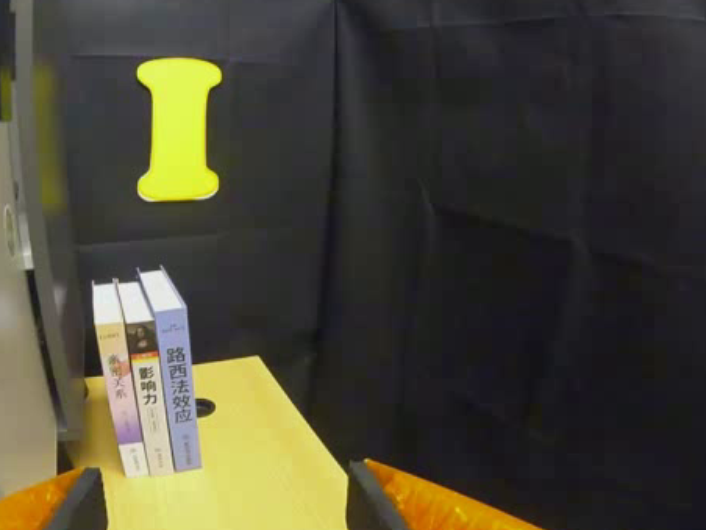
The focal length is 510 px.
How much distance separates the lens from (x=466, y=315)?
0.874 meters

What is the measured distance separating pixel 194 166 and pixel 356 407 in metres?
0.696

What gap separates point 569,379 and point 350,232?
0.560 meters

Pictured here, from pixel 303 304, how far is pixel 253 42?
638 millimetres

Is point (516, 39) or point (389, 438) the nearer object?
point (516, 39)

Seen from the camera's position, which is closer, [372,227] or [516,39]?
[516,39]

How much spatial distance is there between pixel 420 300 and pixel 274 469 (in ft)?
1.569

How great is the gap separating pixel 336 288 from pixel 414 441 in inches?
16.42

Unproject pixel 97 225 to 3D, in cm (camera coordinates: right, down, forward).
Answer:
(-42.0, -7.4, 74.7)

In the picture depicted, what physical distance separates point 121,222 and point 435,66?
63.8 centimetres

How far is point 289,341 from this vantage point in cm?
112.1

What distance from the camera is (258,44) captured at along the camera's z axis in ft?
2.842

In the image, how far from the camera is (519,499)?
2.627ft

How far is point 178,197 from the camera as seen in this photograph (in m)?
0.833

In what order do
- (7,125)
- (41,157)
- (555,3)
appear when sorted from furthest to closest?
(555,3), (41,157), (7,125)

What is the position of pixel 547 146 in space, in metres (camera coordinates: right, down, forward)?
(0.309, -0.197, 0.708)

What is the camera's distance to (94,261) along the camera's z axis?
0.760m

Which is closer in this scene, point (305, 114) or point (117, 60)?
point (117, 60)

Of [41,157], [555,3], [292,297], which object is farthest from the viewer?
[292,297]

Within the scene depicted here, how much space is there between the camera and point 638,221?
61.8 centimetres

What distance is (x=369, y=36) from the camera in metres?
0.913

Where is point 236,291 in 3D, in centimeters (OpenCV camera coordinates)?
(-23.2, 6.1, 98.0)

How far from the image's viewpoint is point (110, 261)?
778 mm
